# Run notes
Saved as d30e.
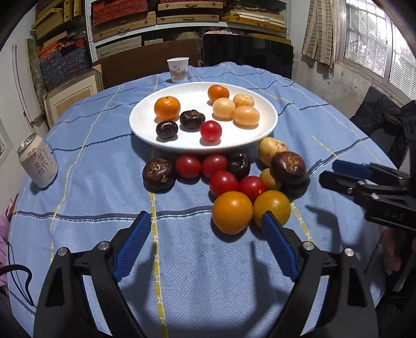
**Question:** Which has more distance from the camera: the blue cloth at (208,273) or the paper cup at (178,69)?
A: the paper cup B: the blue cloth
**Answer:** A: the paper cup

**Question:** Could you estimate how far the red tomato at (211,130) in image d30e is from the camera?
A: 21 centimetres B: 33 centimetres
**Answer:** A: 21 centimetres

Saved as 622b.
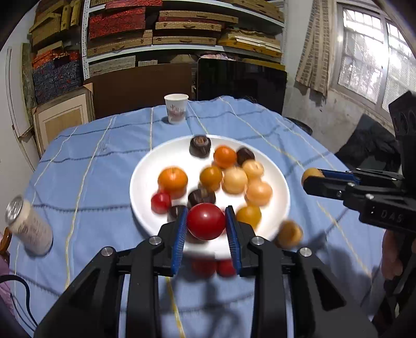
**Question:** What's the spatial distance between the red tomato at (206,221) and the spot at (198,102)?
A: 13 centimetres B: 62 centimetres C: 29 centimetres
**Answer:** B: 62 centimetres

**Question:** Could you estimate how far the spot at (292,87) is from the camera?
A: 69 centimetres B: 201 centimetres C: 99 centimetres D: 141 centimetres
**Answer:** D: 141 centimetres

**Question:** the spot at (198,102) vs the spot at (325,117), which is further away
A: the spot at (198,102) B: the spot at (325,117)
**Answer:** B: the spot at (325,117)

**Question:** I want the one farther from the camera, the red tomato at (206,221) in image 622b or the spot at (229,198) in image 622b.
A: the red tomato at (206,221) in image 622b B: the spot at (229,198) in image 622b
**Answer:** B: the spot at (229,198) in image 622b

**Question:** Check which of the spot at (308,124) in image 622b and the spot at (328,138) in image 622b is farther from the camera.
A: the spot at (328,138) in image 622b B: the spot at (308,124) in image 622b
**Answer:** B: the spot at (308,124) in image 622b

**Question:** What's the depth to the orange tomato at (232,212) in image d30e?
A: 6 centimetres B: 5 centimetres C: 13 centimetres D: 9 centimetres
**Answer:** C: 13 centimetres

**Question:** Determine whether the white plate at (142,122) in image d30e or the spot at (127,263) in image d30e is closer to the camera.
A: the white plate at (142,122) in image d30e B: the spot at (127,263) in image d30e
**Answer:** B: the spot at (127,263) in image d30e

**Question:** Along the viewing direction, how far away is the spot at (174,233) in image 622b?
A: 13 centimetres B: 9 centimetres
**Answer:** B: 9 centimetres

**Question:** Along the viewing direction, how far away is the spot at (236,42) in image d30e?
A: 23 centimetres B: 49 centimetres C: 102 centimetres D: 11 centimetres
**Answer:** C: 102 centimetres

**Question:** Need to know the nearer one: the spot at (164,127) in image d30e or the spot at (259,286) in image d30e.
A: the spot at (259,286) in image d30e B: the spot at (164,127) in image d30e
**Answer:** A: the spot at (259,286) in image d30e

